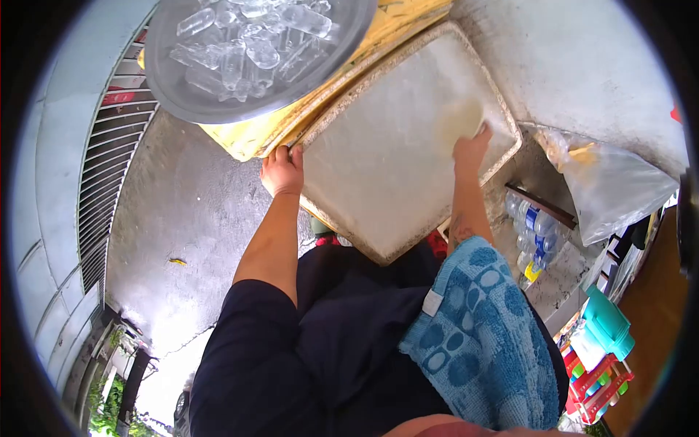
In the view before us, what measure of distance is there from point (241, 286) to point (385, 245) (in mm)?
456

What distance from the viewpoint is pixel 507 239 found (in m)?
1.179

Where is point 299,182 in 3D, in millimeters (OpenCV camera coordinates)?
(-117, -82, 447)

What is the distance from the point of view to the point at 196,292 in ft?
4.036

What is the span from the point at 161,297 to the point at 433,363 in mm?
2053

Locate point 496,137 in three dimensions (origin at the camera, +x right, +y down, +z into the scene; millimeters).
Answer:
(396, -240, 507)

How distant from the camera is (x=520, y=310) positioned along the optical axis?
0.134 metres

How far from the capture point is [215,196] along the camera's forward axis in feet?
3.034

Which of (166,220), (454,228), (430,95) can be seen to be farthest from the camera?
(166,220)

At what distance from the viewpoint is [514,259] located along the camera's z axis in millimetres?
1260

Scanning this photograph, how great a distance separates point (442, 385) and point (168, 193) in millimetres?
1283

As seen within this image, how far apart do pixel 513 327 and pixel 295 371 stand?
7.33 inches

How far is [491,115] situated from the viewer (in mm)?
501

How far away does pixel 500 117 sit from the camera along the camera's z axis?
1.528 feet

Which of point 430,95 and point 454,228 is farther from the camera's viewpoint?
point 430,95

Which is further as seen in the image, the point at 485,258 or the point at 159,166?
the point at 159,166

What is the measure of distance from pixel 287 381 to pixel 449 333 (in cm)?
15.6

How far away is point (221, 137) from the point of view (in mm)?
314

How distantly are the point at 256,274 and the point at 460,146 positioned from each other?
40.9 cm

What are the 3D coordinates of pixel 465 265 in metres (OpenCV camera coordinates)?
(0.104, 0.041, 0.193)

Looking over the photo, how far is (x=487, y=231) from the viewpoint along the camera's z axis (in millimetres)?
351

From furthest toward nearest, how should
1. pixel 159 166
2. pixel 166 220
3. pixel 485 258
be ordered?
pixel 166 220 > pixel 159 166 > pixel 485 258

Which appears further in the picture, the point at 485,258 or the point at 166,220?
the point at 166,220
